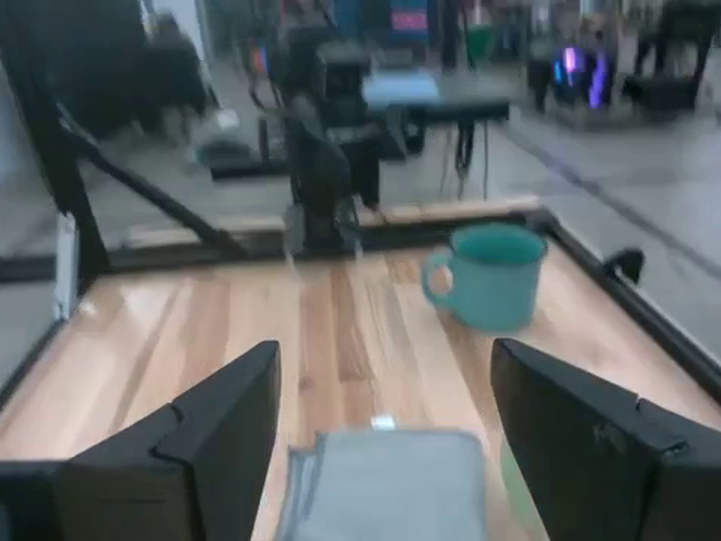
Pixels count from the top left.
**Question:** depth from camera for the point at (117, 51)
A) 219 centimetres B) 681 centimetres C) 386 centimetres D) 124 centimetres
**Answer:** C

**Question:** depth from camera for the point at (69, 328)
A) 42 centimetres B) 63 centimetres
**Answer:** B

**Question:** depth from camera for the point at (539, 188)
A) 332 centimetres B) 163 centimetres C) 676 centimetres D) 80 centimetres
**Answer:** A

